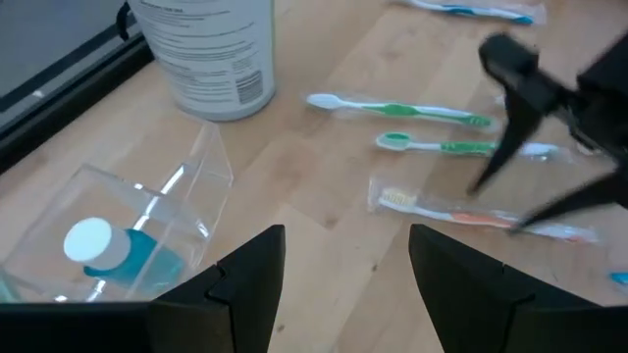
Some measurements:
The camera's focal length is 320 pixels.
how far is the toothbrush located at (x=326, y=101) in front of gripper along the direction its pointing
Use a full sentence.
Measured along the approach axis, the fingertips are short of the toothbrush located at (x=326, y=101) by 9.0 in.

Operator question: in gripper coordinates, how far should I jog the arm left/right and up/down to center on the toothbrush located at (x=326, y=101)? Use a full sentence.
The in-plane displacement from the gripper axis to the toothbrush located at (x=326, y=101) amounts to 0.1 in to the left and 0.8 in up.

